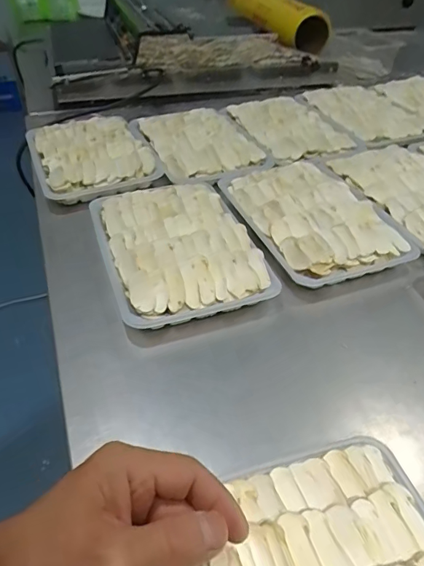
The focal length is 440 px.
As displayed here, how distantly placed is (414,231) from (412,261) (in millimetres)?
58

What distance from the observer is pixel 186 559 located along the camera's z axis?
0.634ft

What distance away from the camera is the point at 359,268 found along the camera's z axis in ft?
1.590

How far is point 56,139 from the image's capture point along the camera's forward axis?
660 mm

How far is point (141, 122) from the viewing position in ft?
2.399

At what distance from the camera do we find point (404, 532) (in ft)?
0.901

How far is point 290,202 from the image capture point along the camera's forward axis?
549mm

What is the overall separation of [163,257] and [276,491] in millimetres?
256

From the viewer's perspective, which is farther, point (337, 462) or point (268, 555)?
point (337, 462)

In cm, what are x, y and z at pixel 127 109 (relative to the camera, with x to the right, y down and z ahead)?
(-16.3, -33.4, 84.8)

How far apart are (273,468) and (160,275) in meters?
0.216

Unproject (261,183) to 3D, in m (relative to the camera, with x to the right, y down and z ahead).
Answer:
(0.066, -0.132, 0.584)

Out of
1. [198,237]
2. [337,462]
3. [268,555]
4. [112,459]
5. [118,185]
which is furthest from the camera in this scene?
[118,185]

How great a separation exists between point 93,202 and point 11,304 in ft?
3.467

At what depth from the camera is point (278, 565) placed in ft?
0.848

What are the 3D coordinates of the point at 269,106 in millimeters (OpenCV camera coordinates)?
(102, -312, 779)

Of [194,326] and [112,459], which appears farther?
[194,326]

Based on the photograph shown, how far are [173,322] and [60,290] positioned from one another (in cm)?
15.6

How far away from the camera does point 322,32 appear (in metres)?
0.968

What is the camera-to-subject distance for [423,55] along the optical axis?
43.49 inches

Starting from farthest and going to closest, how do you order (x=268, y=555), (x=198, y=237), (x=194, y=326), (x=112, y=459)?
(x=198, y=237) → (x=194, y=326) → (x=268, y=555) → (x=112, y=459)

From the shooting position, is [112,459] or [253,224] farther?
[253,224]

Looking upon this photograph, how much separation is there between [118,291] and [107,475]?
0.779 ft
